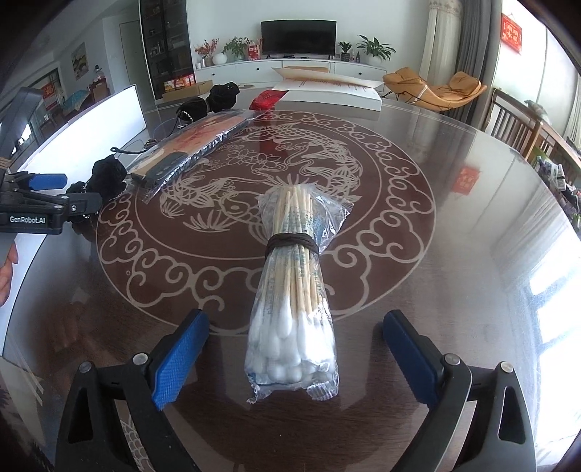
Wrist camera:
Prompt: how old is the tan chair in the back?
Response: can't tell from the photo

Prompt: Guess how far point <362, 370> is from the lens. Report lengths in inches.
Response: 3.9 inches

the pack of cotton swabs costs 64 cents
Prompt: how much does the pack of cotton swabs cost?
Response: 64 cents

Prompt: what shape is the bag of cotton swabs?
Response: it's long and narrow, pinched in the middle by a dark band.

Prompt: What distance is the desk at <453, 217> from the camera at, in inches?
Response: 6.4 inches

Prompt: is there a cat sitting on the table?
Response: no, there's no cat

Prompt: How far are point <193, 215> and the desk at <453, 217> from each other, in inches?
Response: 8.8 inches

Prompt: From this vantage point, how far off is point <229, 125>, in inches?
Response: 9.6 inches

